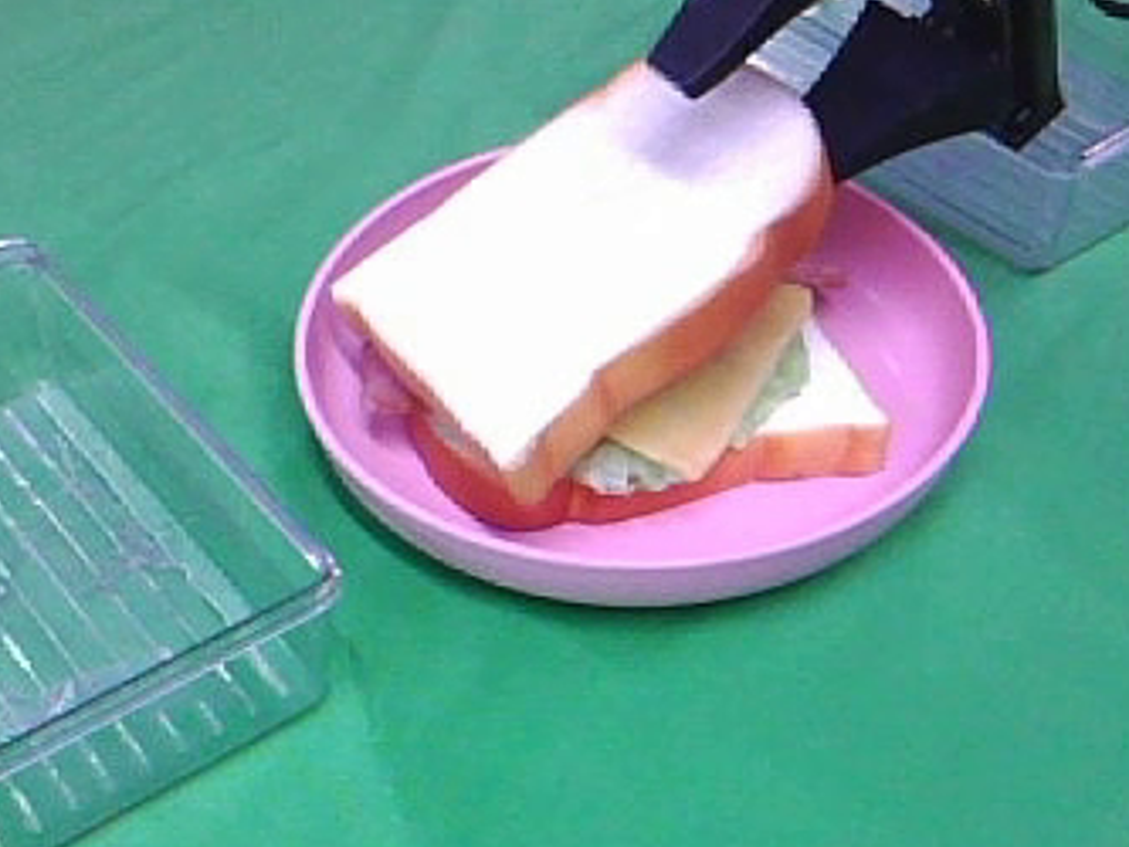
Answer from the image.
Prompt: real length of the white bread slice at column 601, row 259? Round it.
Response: About 13 cm

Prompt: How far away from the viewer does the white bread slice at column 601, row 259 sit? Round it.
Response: About 49 cm

